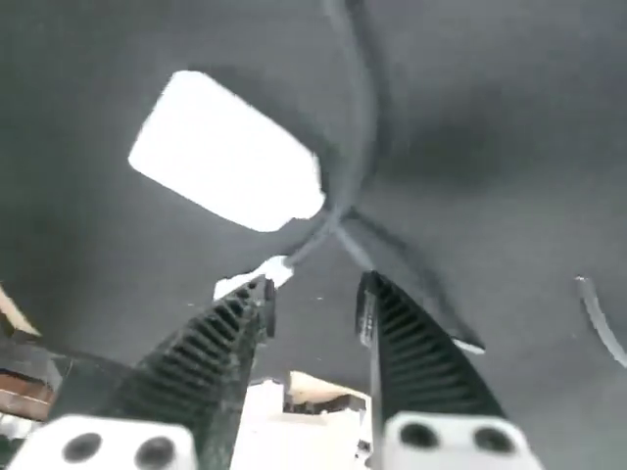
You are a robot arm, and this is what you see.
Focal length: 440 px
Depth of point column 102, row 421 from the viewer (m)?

0.079 m.

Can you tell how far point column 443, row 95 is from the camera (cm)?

13.4 cm.

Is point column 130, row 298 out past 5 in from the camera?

Yes.

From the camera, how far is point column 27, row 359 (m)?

0.251 m.

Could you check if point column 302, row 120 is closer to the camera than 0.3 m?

Yes.

